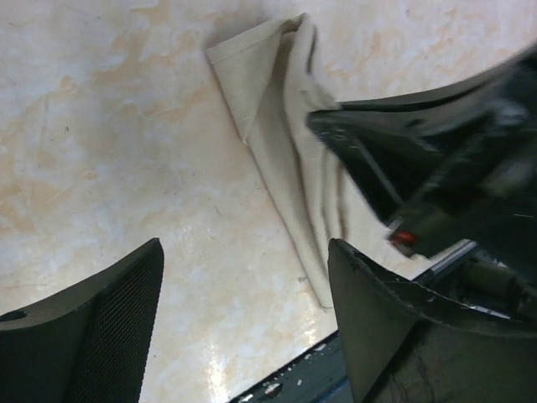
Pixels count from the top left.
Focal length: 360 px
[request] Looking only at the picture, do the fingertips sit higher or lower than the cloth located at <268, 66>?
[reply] lower
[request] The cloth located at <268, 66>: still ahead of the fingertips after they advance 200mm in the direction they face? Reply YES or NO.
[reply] NO
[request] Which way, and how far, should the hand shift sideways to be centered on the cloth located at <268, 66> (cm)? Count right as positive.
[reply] 1.6
